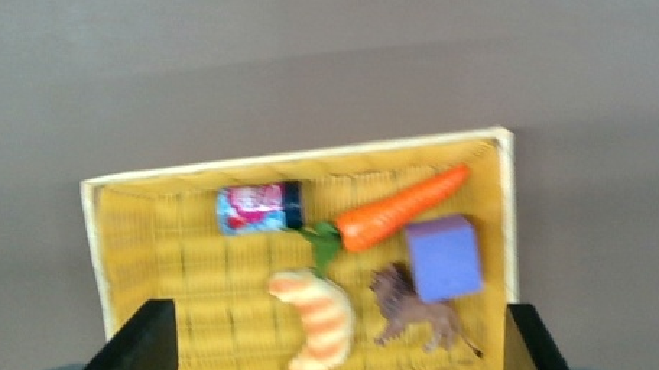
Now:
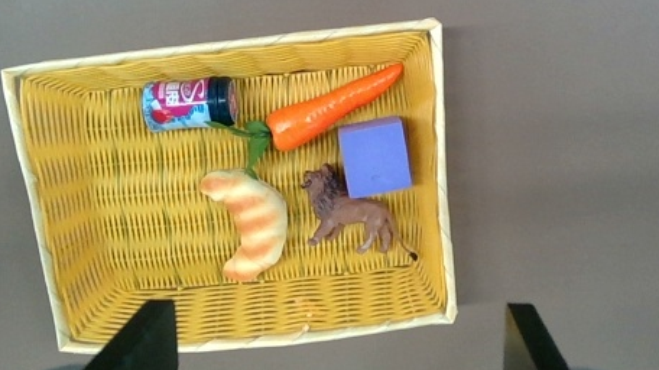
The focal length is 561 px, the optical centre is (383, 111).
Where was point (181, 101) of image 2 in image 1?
[255, 208]
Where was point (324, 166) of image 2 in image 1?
[391, 266]
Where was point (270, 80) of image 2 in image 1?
[338, 181]
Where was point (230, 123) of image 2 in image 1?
[300, 226]
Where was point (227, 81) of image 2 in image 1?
[298, 186]
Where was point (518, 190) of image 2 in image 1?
[578, 284]
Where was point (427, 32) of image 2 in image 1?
[495, 139]
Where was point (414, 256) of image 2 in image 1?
[478, 353]
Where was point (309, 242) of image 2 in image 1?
[375, 340]
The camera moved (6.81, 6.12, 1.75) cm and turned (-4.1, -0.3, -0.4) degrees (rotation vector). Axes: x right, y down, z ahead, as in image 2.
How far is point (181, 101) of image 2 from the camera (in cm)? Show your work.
In image 1: (255, 208)
Lens distortion: small
Corrected for the turn = (255, 208) rotated by (4.1, 0.3, 0.4) degrees = (259, 166)
Disparity in x = 259 - 181 = 78 px
Pixels from centre = 259 - 383 = -124 px
Depth = (focal length * move right - pixels from centre * move ahead) / disparity = (561 * 6.81 - (-124) * 1.75) / 78 = (3820.41 - (-217)) / 78 = 4037.41 / 78 = 51.8 cm
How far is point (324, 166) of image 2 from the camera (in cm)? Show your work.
In image 1: (391, 266)
Lens distortion: small
Corrected for the turn = (391, 266) rotated by (4.1, 0.3, 0.4) degrees = (393, 224)
Disparity in x = 393 - 324 = 69 px
Pixels from centre = 393 - 383 = 10 px
Depth = (focal length * move right - pixels from centre * move ahead) / disparity = (561 * 6.81 - 10 * 1.75) / 69 = (3820.41 - 17.5) / 69 = 3802.91 / 69 = 55.1 cm
